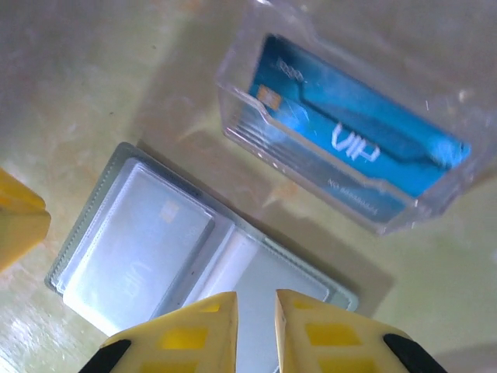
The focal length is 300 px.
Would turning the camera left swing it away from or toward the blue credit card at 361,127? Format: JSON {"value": "away from"}
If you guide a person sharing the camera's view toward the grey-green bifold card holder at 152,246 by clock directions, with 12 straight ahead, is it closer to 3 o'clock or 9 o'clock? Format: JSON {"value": "9 o'clock"}
